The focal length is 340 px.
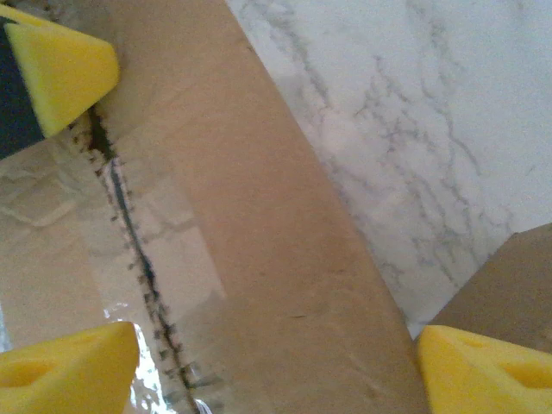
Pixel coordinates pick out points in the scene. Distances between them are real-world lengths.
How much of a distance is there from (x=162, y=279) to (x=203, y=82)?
73 mm

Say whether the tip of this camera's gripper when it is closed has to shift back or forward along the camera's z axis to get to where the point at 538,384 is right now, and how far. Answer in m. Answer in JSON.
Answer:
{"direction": "back", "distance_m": 0.021}

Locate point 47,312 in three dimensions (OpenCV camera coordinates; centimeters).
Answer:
(-9.0, 4.1, 13.3)

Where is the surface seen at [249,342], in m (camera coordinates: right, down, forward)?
(-0.008, 0.042, 0.107)

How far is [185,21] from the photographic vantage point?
0.431 ft

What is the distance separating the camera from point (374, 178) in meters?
0.26

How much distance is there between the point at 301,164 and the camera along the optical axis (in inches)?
4.30

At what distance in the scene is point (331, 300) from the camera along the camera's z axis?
101 millimetres

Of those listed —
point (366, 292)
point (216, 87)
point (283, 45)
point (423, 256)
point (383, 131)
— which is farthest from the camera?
point (283, 45)

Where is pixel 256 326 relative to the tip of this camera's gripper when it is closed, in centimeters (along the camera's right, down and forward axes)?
(-0.7, 0.1, 1.4)

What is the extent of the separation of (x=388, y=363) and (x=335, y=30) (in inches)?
10.86

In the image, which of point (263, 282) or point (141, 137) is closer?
point (263, 282)

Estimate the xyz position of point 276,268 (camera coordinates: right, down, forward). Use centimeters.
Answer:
(0.0, 1.8, 10.6)

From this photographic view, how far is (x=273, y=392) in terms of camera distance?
10.3 centimetres

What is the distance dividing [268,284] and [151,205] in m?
0.05

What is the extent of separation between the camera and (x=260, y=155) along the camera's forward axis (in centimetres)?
11.4

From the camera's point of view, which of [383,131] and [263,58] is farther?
[263,58]

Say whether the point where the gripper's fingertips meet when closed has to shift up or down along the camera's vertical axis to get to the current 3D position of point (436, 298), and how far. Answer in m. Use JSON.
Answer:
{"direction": "down", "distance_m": 0.026}

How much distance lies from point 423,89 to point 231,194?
0.695 ft

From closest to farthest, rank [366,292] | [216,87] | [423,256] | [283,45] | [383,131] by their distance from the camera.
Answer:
1. [366,292]
2. [216,87]
3. [423,256]
4. [383,131]
5. [283,45]

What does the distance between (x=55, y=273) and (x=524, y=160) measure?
284mm

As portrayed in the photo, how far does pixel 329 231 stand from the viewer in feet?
0.34

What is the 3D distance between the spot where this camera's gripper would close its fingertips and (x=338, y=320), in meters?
0.02

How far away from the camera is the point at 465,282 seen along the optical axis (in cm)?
23.3

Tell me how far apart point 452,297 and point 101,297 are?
214 millimetres

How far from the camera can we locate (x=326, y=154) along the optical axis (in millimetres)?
274

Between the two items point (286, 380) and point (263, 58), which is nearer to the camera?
point (286, 380)
